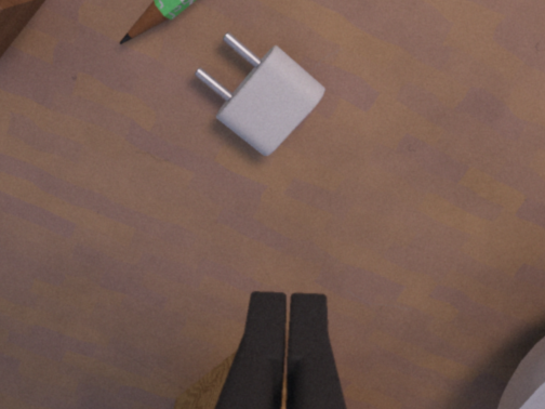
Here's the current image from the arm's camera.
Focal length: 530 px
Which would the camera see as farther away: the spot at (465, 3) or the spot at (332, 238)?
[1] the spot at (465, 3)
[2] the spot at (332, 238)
[2] the spot at (332, 238)
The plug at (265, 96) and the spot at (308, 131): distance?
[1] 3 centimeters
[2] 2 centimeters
[1] 3 centimeters
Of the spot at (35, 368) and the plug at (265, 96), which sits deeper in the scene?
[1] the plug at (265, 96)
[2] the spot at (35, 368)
[2] the spot at (35, 368)
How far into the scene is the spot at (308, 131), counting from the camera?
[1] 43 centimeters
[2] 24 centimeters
[2] 24 centimeters
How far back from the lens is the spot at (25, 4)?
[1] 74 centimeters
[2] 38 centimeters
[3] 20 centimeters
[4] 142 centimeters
[3] 20 centimeters
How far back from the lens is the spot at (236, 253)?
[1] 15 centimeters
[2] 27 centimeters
[2] 27 centimeters
